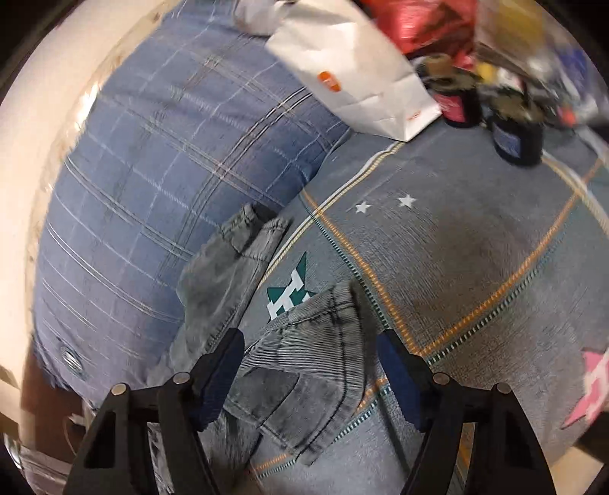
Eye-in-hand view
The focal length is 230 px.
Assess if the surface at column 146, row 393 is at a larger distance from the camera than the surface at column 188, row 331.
Nope
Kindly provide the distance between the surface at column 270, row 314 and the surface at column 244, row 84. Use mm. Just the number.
317
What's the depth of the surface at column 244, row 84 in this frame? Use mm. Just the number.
255
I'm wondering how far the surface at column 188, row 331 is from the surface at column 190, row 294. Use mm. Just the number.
76
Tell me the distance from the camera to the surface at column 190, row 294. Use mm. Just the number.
384
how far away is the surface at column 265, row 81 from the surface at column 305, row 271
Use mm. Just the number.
283
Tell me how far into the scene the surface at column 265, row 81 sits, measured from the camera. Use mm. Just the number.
260
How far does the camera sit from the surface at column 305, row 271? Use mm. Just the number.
231
